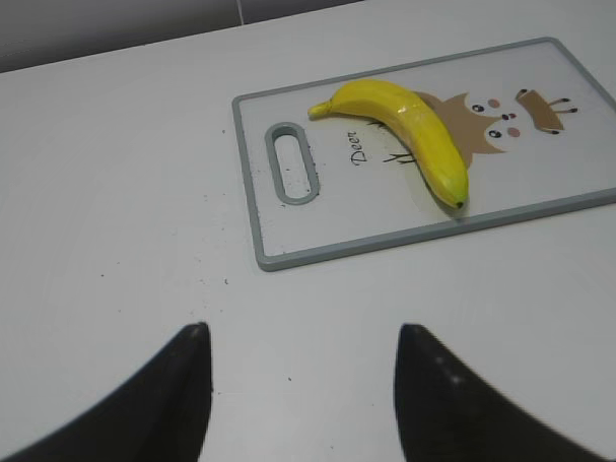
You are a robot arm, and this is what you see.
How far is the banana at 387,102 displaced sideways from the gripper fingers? right: 8.3 centimeters
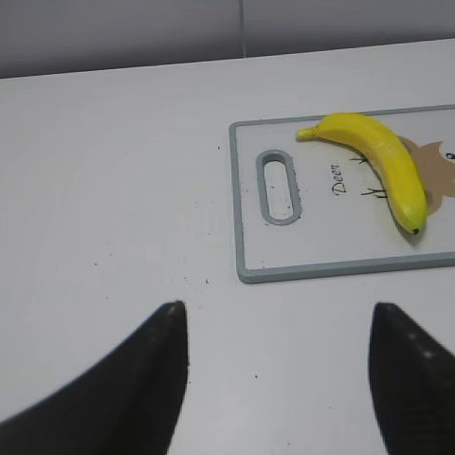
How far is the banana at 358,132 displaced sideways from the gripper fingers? right: 9.1 centimeters
